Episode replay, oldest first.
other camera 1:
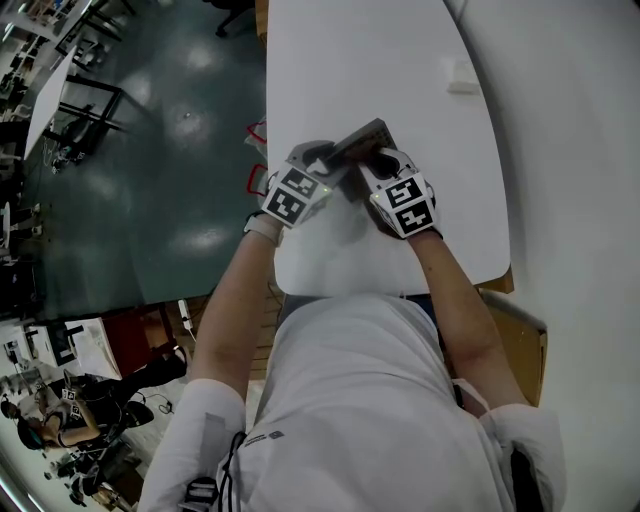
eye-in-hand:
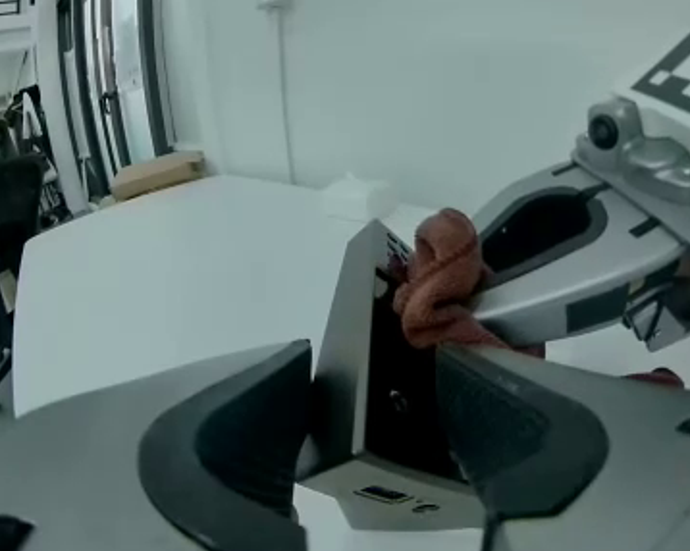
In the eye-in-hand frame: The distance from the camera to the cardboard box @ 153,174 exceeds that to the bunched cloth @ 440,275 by 26.3 in.
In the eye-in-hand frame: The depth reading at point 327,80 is 22.2 in.
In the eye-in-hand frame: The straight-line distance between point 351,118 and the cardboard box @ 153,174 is 25.4 in.
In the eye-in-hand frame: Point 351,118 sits 22.8 in from the camera.
